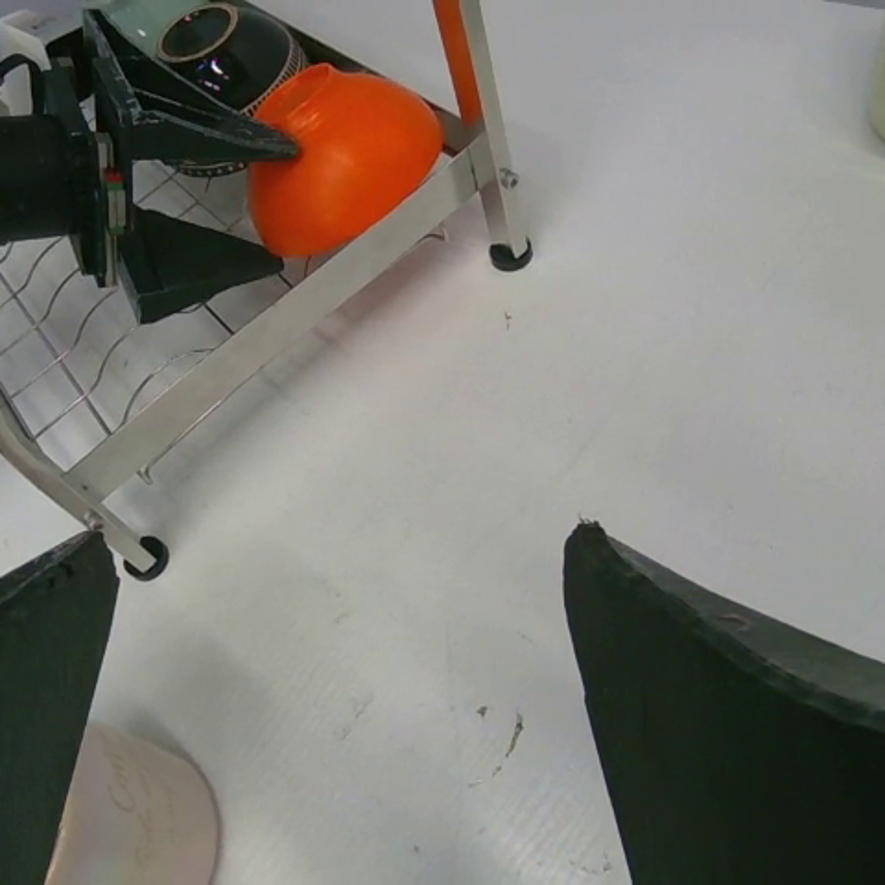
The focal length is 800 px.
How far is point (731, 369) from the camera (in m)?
0.37
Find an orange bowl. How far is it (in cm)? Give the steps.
Position in the image: (362, 124)
Opposite edges: (251, 212), (410, 93)
Span in pixels = √((410 - 251)² + (212 - 93)²) = 199 px
Physical span ≈ 10.0 cm
Distance = focal length × physical span / span in pixels = 800 × 10.0 / 199 = 40.2 cm
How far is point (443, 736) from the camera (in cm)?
33.2
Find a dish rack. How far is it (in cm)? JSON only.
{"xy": [111, 382], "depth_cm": 49.4}
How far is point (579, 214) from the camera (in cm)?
44.8
